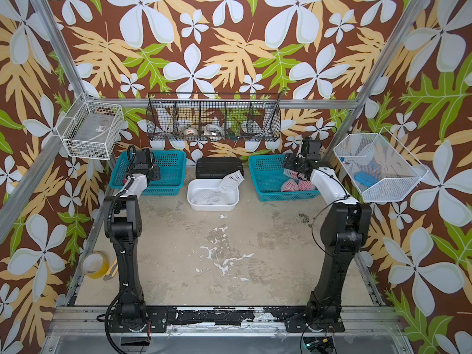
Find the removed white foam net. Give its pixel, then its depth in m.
(204, 197), 1.010 m
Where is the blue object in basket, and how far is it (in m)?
(362, 178), 0.807 m
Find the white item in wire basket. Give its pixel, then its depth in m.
(211, 129), 1.010 m
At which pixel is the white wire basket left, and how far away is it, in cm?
(88, 129), 87.1 cm
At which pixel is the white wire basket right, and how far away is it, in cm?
(381, 168), 83.6 cm
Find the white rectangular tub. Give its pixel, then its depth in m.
(207, 197), 1.014 m
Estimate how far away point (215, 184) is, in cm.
108.7
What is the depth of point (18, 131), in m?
0.633
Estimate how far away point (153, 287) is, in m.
0.830
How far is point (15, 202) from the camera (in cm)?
57.5
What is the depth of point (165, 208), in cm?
105.8
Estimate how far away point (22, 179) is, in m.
0.622
